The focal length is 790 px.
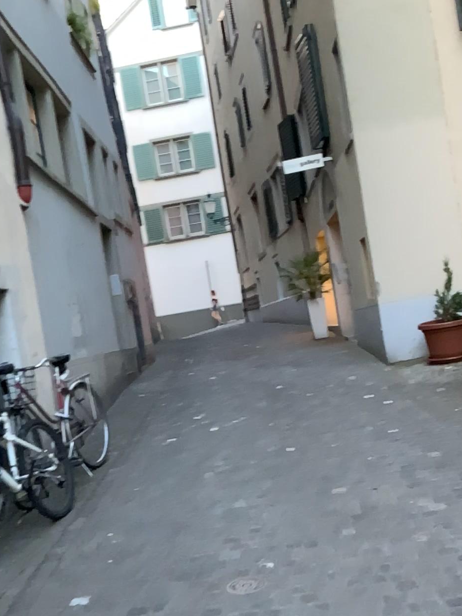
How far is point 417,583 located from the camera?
319 cm

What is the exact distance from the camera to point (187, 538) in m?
4.17

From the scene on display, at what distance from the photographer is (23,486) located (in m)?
4.74

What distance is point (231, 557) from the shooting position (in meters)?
3.79

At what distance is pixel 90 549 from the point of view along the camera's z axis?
4210 mm

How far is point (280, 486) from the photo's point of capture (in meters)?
4.88
